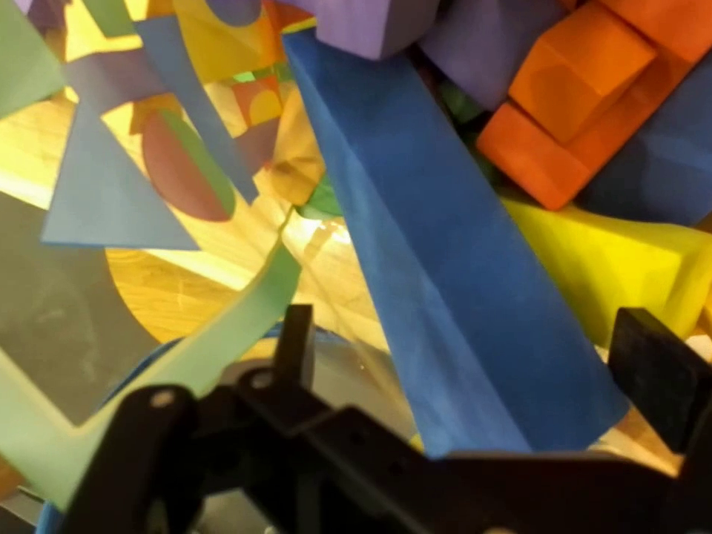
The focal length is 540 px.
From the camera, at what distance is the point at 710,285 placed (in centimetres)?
18.1

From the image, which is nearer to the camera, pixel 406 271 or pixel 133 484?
pixel 133 484

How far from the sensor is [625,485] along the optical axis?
0.088m

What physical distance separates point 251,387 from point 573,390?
92 mm

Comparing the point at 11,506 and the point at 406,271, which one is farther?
the point at 11,506

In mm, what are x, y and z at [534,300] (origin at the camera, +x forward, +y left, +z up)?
(158, -52, -10)

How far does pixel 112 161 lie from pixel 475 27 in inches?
4.57

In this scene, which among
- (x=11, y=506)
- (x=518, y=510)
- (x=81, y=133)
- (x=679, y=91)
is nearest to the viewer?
(x=518, y=510)

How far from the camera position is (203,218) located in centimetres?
15.6

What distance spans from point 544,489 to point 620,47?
127 millimetres

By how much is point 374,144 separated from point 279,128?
61 mm

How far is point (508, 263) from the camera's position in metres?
0.160

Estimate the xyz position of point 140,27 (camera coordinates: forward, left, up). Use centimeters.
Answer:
(16.0, 6.3, 7.0)

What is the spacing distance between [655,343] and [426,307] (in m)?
0.060

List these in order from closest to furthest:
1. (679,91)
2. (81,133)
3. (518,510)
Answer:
(518,510), (81,133), (679,91)

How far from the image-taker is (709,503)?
0.074 meters

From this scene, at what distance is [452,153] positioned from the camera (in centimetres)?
16.9

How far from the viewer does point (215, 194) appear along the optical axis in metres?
0.164

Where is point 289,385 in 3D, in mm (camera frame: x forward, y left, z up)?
(113, 14, -25)

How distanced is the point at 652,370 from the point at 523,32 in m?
0.107

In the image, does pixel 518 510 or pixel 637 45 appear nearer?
pixel 518 510

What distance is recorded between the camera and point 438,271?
156mm

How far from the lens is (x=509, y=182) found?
0.638 ft
